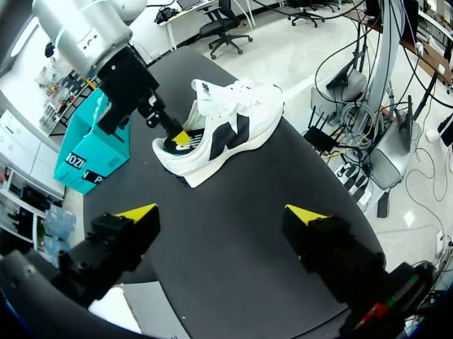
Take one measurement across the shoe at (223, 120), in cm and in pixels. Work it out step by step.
True size ≈ 23.1 cm
Edge pixels: (185, 179), (248, 84)
Size in pixels = √((248 - 185)² + (179 - 84)²) = 114 px
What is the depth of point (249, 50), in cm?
199.3
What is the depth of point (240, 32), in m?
2.44
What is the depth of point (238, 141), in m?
0.33
